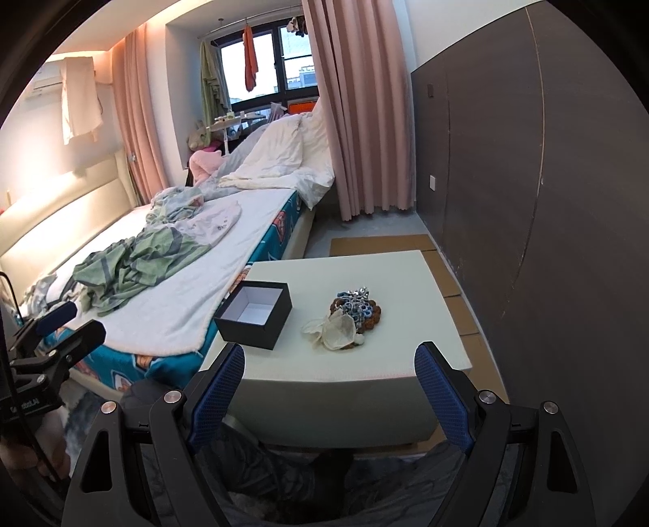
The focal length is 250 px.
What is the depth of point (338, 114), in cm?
146.1
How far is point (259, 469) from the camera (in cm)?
37.3
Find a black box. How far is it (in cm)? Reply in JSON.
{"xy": [253, 315], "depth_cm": 48.3}
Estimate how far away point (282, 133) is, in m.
1.709
